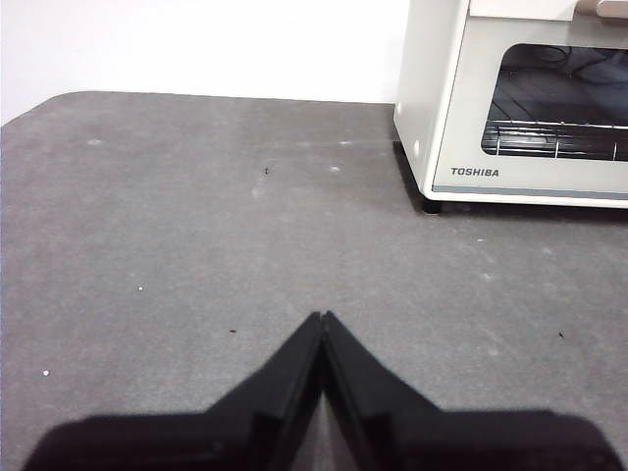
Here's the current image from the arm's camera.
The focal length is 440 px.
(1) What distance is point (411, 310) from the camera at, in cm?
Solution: Maybe 30.9 cm.
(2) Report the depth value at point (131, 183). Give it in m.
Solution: 0.447 m.
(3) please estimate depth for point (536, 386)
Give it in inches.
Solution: Looks like 10.3 in.
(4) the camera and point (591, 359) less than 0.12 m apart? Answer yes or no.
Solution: No
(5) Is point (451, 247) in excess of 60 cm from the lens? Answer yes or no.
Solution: No
